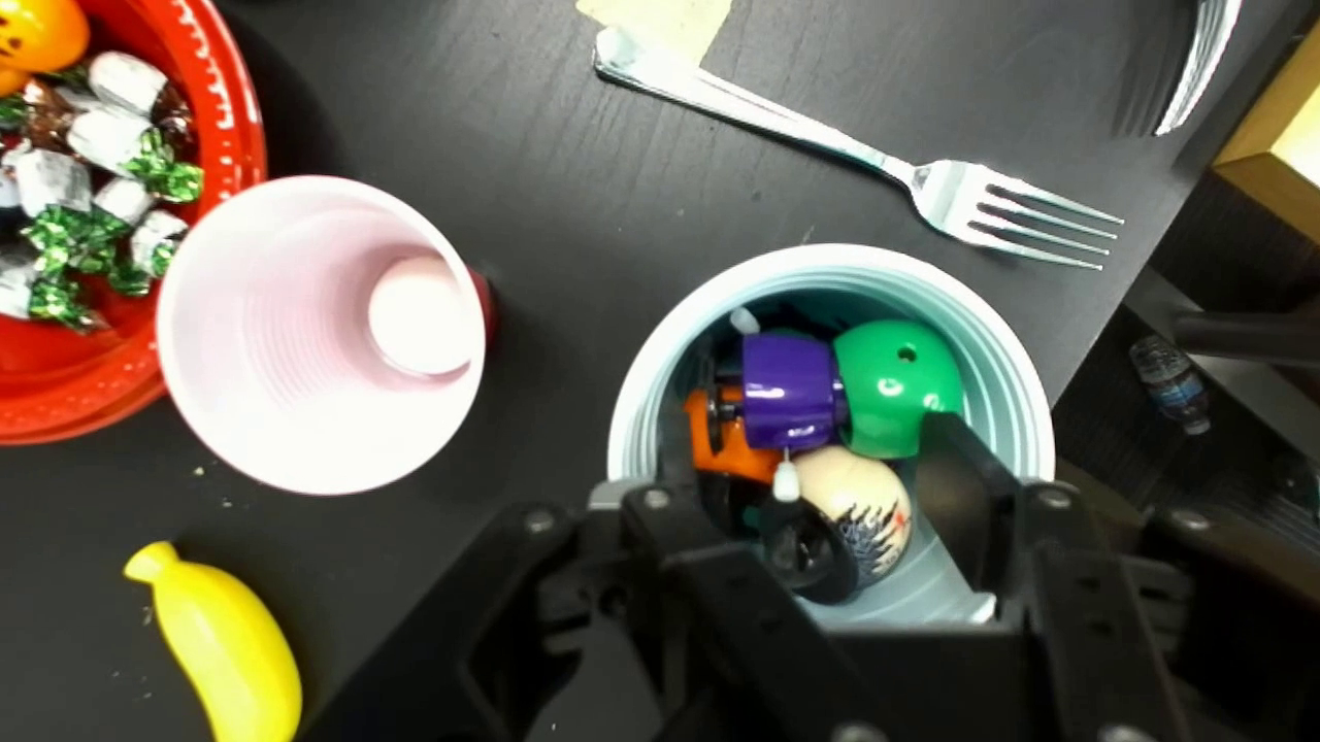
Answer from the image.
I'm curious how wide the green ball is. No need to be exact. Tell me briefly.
I'd estimate 3 cm.

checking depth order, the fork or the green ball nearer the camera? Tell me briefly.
It's the green ball.

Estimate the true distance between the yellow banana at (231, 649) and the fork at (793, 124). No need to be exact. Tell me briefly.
I get 28 cm.

